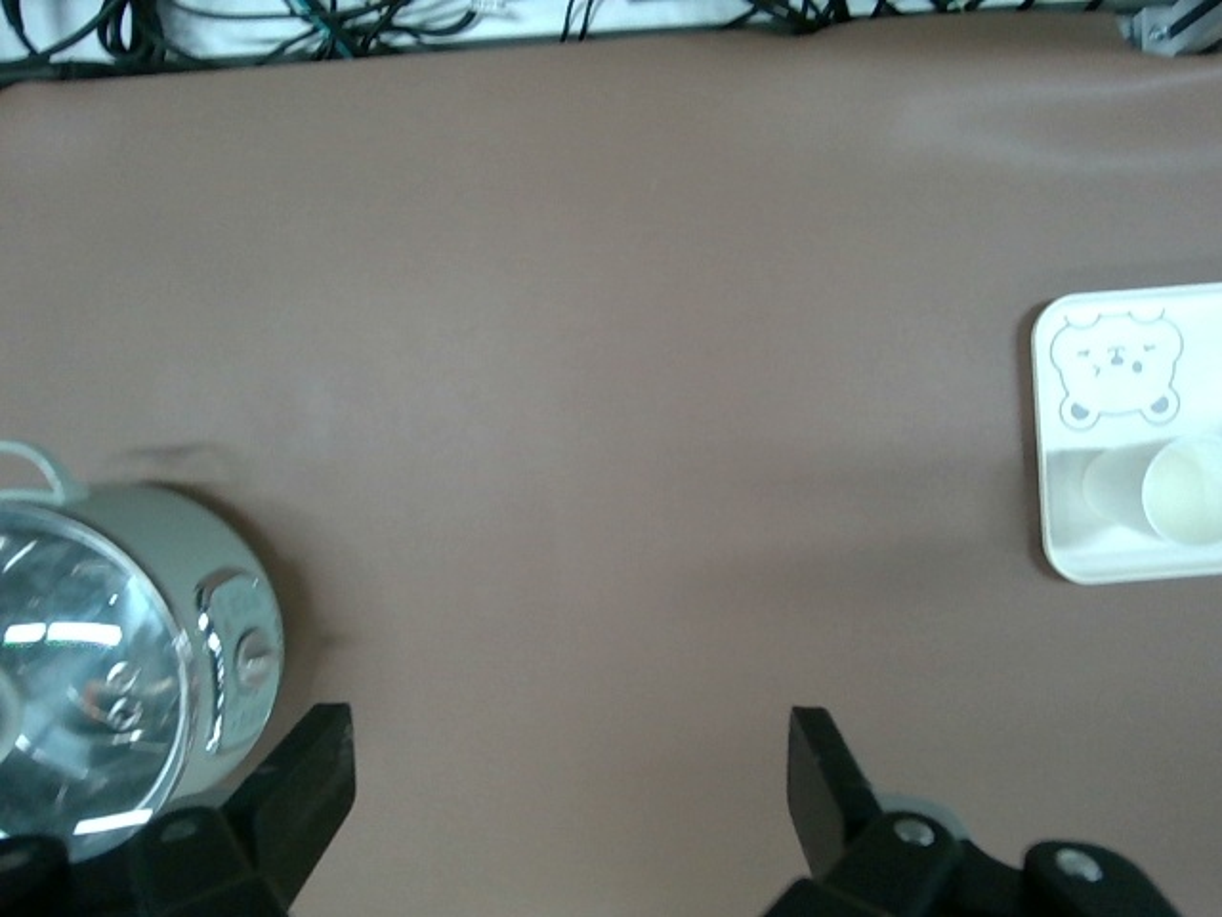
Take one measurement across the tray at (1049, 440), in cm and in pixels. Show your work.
Physical size ≈ 22.4 cm
Opposite edges: (1126, 291), (1126, 581)
Size in the image = 581 - 291 = 290 px
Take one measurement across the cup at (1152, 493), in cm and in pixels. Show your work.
Physical size ≈ 5.9 cm
Opposite edges: (1152, 444), (1152, 532)
Size in the image = 532 - 444 = 88 px
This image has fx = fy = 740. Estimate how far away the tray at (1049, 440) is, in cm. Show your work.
Distance from the camera = focal length * physical size / size in the image = 740 * 22.4 / 290 = 57.2 cm
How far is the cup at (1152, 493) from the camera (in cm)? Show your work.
Distance from the camera = focal length * physical size / size in the image = 740 * 5.9 / 88 = 49.6 cm
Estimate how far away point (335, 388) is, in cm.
58.0
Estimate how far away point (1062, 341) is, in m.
0.566
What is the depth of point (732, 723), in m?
0.583
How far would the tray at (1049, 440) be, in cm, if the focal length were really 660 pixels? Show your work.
Distance from the camera = focal length * physical size / size in the image = 660 * 22.4 / 290 = 51.0 cm
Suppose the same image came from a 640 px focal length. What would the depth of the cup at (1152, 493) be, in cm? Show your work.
Distance from the camera = focal length * physical size / size in the image = 640 * 5.9 / 88 = 42.9 cm
